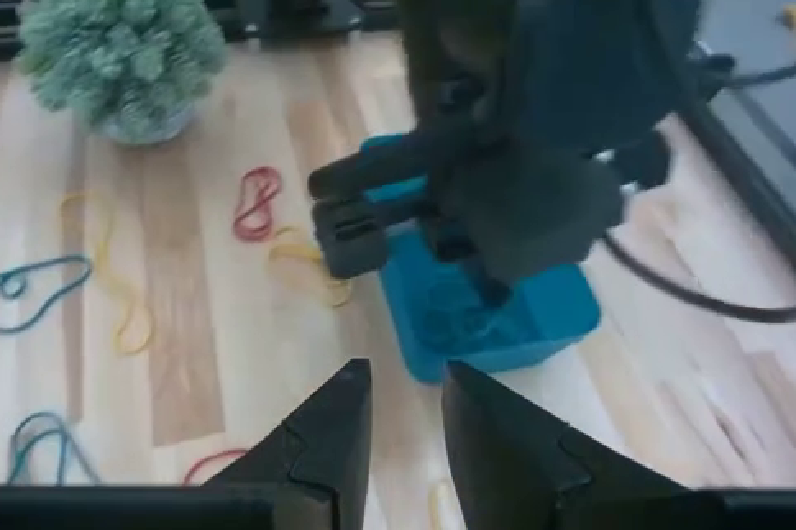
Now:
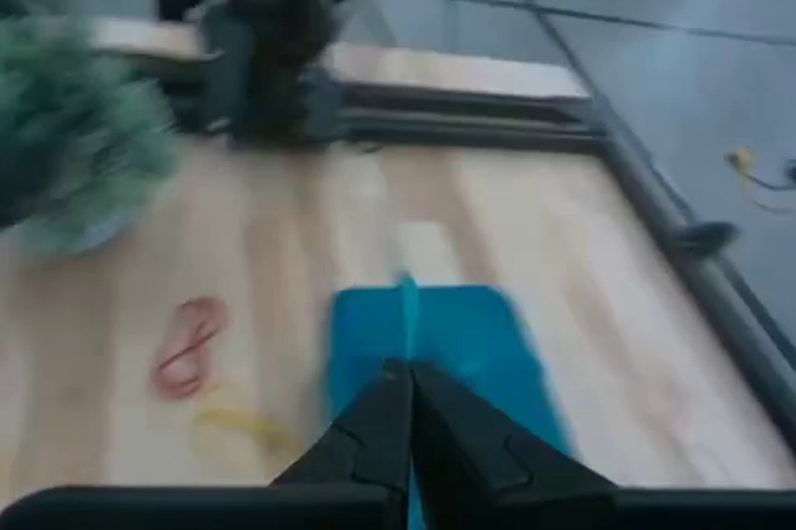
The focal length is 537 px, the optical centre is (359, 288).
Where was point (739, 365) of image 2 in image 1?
[735, 181]
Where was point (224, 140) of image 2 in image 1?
[256, 42]
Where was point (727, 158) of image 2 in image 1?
[780, 17]
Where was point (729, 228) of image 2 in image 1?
[731, 60]
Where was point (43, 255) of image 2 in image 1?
[132, 149]
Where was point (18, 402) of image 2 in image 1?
[138, 253]
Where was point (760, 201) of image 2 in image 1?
out of view
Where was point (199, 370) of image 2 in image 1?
[267, 220]
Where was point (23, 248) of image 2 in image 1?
[116, 146]
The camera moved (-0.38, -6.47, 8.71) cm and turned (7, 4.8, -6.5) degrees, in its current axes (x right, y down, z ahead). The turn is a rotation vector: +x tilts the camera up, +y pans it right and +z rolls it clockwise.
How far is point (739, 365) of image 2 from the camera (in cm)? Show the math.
Match in image 1: (735, 181)
Lens distortion: small
Corrected for the turn = (735, 181) rotated by (-7, -4.8, 6.5) degrees = (673, 289)
Disparity in y = 289 - 365 = -76 px
Pixels from centre = 289 - 288 = 1 px
Depth = (focal length * move down - pixels from centre * move ahead) / disparity = (537 * (-6.47) - 1 * 8.71) / (-76) = (-3474.39 - 8.71) / (-76) = -3483.1 / (-76) = 45.8 cm
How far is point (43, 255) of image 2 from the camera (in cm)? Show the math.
Match in image 1: (132, 149)
Lens distortion: small
Corrected for the turn = (132, 149) rotated by (-7, -4.8, 6.5) degrees = (98, 186)
Disparity in y = 186 - 255 = -69 px
Pixels from centre = 186 - 288 = -102 px
Depth = (focal length * move down - pixels from centre * move ahead) / disparity = (537 * (-6.47) - (-102) * 8.71) / (-69) = (-3474.39 - (-888.42)) / (-69) = -2585.97 / (-69) = 37.5 cm
